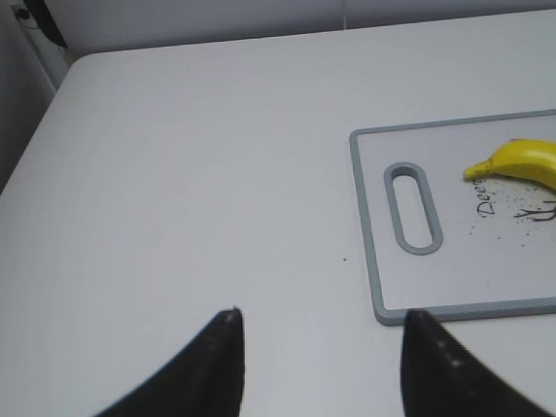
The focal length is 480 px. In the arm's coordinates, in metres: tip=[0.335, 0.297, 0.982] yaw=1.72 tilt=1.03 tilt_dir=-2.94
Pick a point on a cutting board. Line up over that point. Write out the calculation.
Cutting board: at (389, 312)
Going straight down, the gripper lands: below the image
Gap right in the image ≈ 0.038 m
Gap up in the image ≈ 0.128 m
Image right, in the arm's axes = (cos(yaw), sin(yaw)) = (cos(1.72), sin(1.72)) = (-0.149, 0.989)
Image up, in the arm's axes = (-sin(yaw), cos(yaw)) = (-0.989, -0.149)
Move = gap right × image right + gap up × image up = 0.038 × (-0.149, 0.989) + 0.128 × (-0.989, -0.149) = (-0.132, 0.019) m
Goal = tip + move = (0.335, 0.297) + (-0.132, 0.019) = (0.203, 0.316) m
Length of the move = √((-0.132)² + 0.019²) = 0.133 m
Lined up already (within 0.02 m)? 0.133 ≥ 0.02, so no
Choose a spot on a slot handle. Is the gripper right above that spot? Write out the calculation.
Slot handle: at (414, 207)
Going straight down, the gripper lands: below the image
Gap right in the image ≈ 0.071 m
Gap up in the image ≈ 0.234 m
Image right, in the arm's axes = (cos(yaw), sin(yaw)) = (cos(1.72), sin(1.72)) = (-0.149, 0.989)
Image up, in the arm's axes = (-sin(yaw), cos(yaw)) = (-0.989, -0.149)
Move = gap right × image right + gap up × image up = 0.071 × (-0.149, 0.989) + 0.234 × (-0.989, -0.149) = (-0.242, 0.035) m
Goal = tip + move = (0.335, 0.297) + (-0.242, 0.035) = (0.093, 0.332) m
Length of the move = √((-0.242)² + 0.035²) = 0.245 m
Lined up (within 0.02 m)? 0.245 ≥ 0.02, so no
